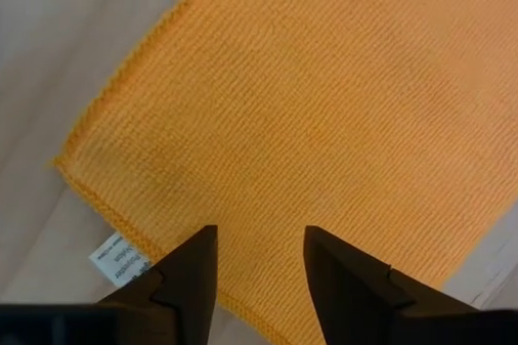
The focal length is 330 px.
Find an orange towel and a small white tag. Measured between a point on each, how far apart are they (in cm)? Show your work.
Orange towel: pixel (353, 117), depth ~ 13.1 cm
Small white tag: pixel (119, 260), depth ~ 12.1 cm
Gap in the image plane ~ 10.5 cm
Depth gap = 13.1 - 12.1 = 1.0 cm
Straight-line distance = sqrt(gap in the image plane**2 + depth gap**2) = sqrt(10.5**2 + 1.0**2) = 10.5 cm
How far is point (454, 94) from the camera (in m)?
0.141
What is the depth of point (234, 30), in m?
0.115
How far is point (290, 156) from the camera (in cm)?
12.8
